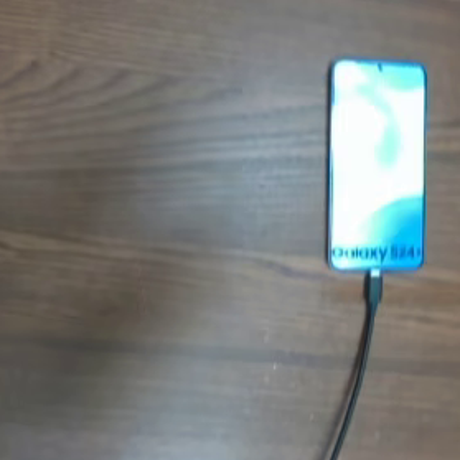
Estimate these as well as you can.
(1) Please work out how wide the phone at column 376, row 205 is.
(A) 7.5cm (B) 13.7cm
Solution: A
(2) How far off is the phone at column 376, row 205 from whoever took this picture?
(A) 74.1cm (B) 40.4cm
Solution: B
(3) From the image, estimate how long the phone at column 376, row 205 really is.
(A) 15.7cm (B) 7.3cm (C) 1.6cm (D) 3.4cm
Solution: A
